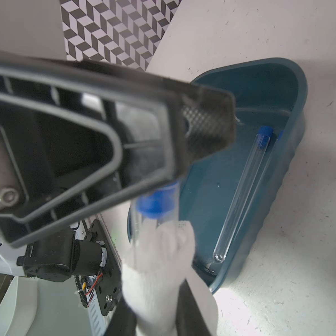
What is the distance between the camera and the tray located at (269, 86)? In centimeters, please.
23.0 cm
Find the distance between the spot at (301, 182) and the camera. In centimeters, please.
20.8 cm
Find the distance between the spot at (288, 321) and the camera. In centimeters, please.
17.4 cm
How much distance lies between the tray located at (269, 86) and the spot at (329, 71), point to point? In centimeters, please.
6.4 cm
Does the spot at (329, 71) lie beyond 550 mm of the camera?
no
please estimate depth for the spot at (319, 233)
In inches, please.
7.3 in
